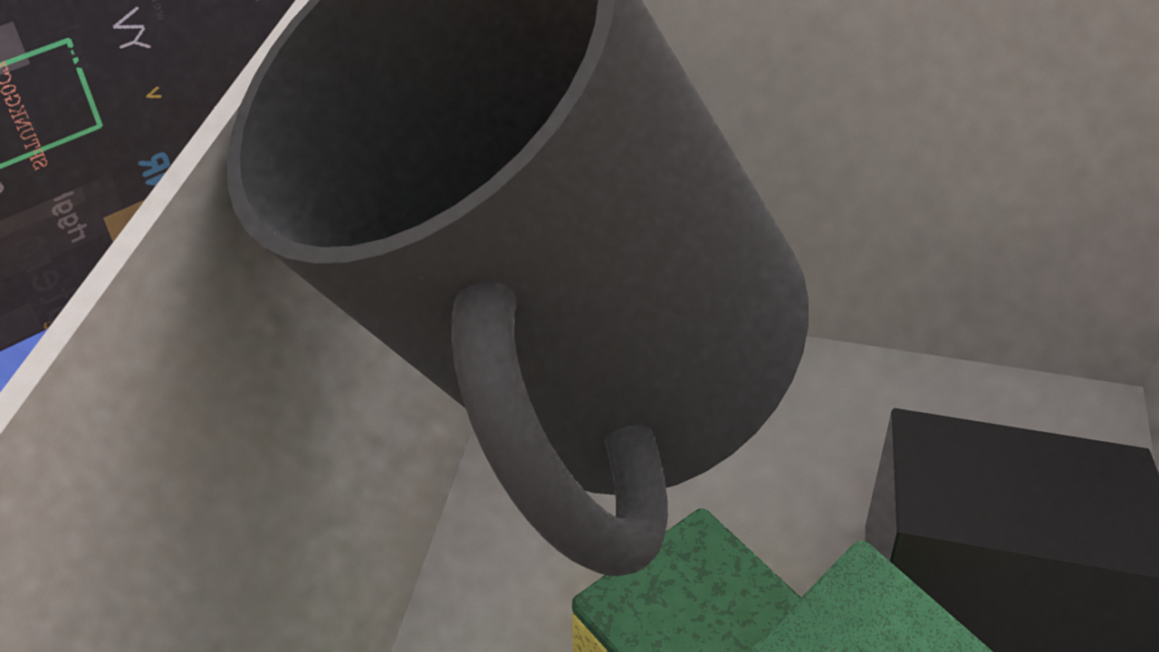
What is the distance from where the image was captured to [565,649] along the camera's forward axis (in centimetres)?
37.6

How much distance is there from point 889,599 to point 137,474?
7.21 inches

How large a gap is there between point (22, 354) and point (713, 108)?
0.297 m

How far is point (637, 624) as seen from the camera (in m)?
0.345

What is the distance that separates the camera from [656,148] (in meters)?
0.192

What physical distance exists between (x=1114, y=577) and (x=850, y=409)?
13.9 cm

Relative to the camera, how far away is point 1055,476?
354mm

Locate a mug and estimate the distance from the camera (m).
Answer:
[551, 244], 0.184 m

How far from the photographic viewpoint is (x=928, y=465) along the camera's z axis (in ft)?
1.166

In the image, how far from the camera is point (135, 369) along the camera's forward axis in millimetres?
194

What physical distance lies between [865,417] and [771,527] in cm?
6.5

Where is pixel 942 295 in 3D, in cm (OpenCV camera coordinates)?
(13.9, -1.2, 44.2)

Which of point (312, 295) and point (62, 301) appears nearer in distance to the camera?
point (312, 295)

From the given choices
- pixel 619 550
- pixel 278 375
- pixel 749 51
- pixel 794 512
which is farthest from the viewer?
pixel 794 512

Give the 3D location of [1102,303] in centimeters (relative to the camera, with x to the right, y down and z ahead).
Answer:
(19.4, -0.8, 42.8)

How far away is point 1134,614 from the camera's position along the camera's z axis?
1.059 ft

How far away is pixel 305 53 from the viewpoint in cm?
22.4

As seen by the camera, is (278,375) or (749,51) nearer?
(278,375)
